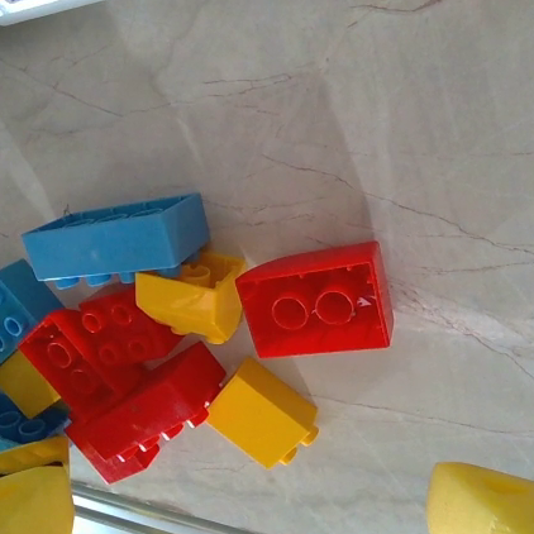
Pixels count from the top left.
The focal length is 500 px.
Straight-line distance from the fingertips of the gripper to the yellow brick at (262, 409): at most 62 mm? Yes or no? no
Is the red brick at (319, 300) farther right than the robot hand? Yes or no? yes
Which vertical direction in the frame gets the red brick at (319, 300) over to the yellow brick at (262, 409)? down
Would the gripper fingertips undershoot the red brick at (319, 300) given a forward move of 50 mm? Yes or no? yes
